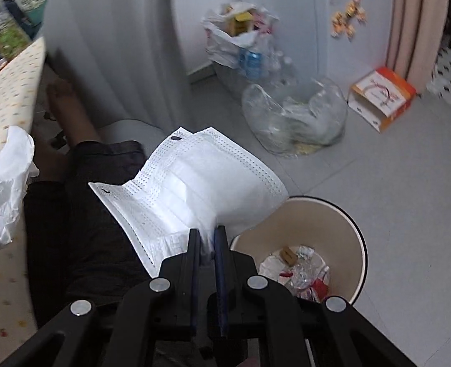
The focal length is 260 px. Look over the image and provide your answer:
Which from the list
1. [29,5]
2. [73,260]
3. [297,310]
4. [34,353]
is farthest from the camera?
[29,5]

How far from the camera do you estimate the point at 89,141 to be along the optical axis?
52.5cm

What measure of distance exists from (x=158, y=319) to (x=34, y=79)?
46.5cm

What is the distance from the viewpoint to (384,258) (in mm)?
710

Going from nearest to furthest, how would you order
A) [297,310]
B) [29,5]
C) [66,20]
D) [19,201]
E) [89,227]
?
[297,310] < [19,201] < [89,227] < [66,20] < [29,5]

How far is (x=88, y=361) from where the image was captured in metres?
0.050

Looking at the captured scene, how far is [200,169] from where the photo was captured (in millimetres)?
138

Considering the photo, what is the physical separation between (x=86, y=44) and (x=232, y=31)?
65.0cm

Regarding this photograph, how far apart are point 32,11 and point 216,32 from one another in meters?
0.713

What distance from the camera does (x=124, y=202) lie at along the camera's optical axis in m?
0.140

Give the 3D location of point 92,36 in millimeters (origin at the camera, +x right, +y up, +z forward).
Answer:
(-289, 323, 442)

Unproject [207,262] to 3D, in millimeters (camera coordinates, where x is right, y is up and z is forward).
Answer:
(-9, -38, 119)

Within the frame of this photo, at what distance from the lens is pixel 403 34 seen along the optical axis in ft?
2.416

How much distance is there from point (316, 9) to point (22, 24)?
2.868 ft

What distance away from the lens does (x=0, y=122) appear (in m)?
0.255

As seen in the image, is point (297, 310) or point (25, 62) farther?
point (25, 62)

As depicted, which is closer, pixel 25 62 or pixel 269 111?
pixel 25 62

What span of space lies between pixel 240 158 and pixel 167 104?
224mm

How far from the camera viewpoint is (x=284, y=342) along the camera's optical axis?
0.054 meters

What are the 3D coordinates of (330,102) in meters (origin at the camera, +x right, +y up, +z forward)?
(0.332, 0.244, 0.722)

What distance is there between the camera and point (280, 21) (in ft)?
2.718

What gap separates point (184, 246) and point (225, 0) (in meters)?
1.199
